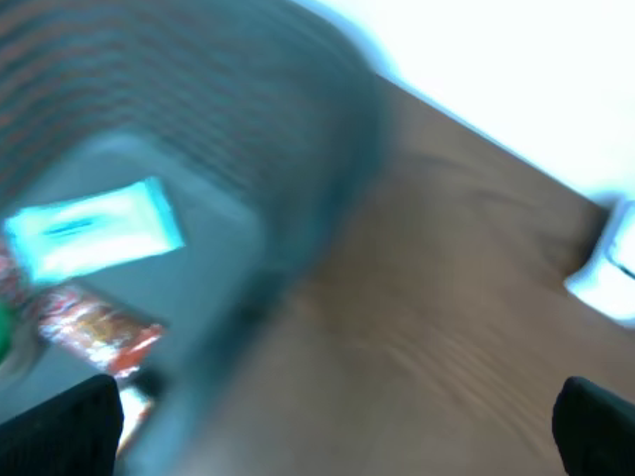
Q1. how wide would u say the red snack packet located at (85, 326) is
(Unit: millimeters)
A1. ~50 mm

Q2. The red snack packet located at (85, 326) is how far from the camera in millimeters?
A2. ~405 mm

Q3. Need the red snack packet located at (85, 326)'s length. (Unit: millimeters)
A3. ~105 mm

